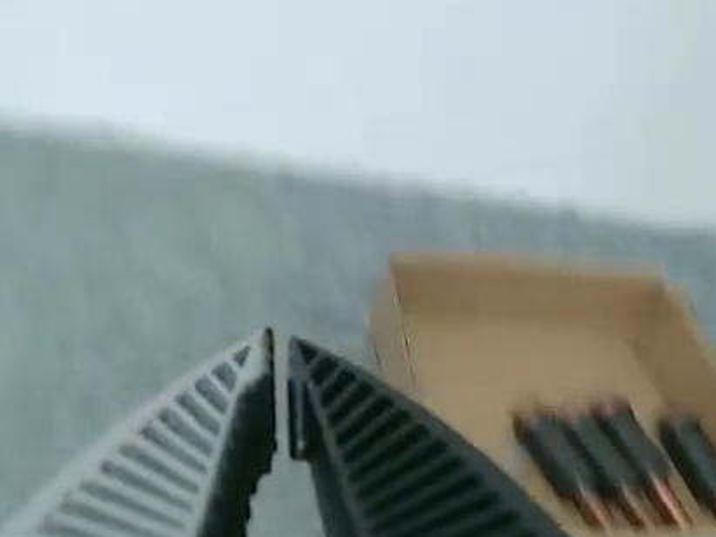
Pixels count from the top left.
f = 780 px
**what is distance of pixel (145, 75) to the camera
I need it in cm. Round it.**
about 47 cm

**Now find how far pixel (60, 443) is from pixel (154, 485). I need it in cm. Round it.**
about 21 cm

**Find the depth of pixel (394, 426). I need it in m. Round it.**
about 0.10 m

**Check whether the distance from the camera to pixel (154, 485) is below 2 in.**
no

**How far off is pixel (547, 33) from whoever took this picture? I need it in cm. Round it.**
about 47 cm

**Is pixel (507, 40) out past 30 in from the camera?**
no

